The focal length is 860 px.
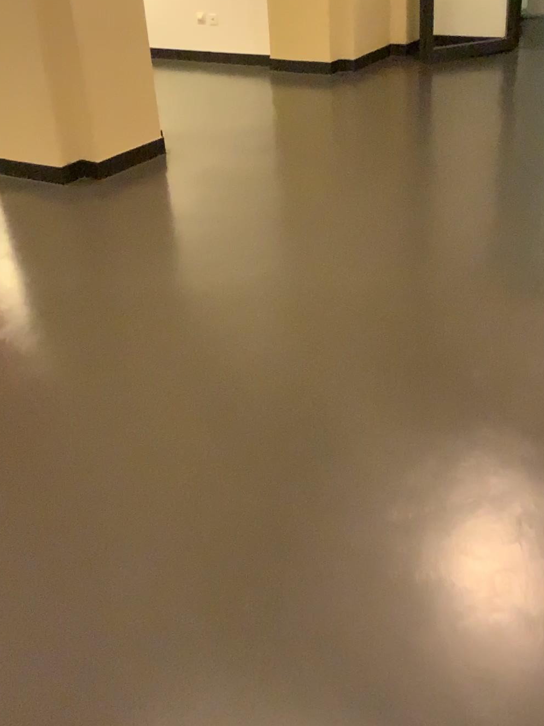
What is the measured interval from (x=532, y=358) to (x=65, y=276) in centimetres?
189

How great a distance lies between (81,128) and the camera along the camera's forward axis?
4.52m

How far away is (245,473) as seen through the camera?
2.32m

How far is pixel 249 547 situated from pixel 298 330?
1110mm

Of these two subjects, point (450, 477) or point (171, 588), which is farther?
point (450, 477)

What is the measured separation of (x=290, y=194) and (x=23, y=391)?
1.93 metres

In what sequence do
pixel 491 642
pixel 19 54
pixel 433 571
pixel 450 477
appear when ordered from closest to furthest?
pixel 491 642
pixel 433 571
pixel 450 477
pixel 19 54

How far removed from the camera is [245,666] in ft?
5.78

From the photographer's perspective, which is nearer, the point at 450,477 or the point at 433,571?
the point at 433,571

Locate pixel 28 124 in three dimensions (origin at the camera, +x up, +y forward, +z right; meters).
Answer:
(1.26, 4.57, -1.29)

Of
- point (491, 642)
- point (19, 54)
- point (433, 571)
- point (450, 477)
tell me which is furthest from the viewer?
point (19, 54)

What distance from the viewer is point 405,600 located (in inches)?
73.9

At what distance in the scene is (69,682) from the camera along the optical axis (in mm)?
1760

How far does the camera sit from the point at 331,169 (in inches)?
179

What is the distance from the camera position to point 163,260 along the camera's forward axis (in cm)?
363

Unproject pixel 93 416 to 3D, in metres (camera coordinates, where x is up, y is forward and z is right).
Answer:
(-0.16, 2.62, -0.53)

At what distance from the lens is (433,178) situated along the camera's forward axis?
14.2ft

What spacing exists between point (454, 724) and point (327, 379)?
128 centimetres

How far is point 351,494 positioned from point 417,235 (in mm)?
1769

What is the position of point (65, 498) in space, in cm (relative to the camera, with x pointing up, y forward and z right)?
(-35, 228, -54)

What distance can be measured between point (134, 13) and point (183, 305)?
216 centimetres

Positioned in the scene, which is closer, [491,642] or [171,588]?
[491,642]

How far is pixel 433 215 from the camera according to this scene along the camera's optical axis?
388 centimetres
